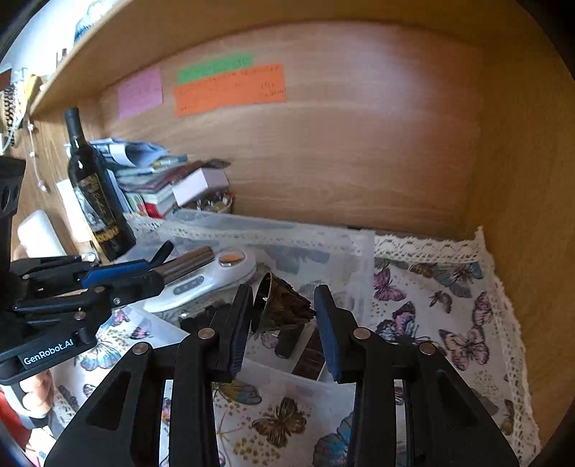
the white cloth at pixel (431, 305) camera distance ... 20.2 cm
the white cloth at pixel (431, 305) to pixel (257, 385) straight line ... 20.2 cm
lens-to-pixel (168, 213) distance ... 34.9 cm
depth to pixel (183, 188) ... 32.7 cm
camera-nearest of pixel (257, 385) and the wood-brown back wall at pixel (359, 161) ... pixel (257, 385)
